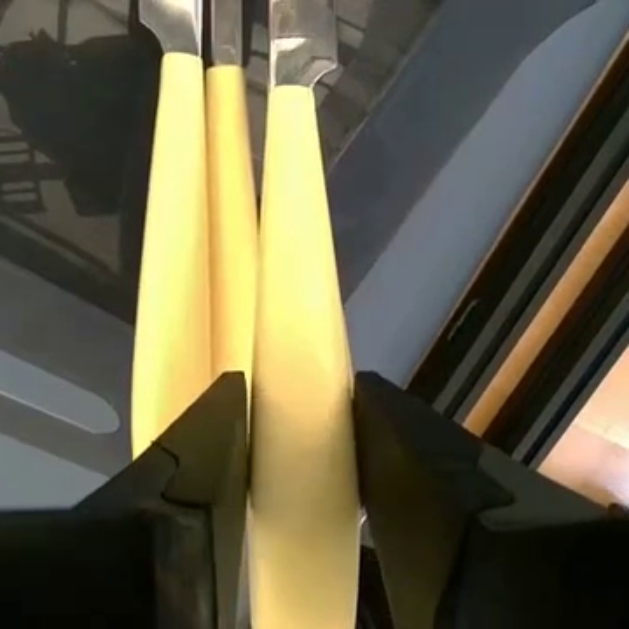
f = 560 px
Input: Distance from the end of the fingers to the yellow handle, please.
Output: 1.2 cm
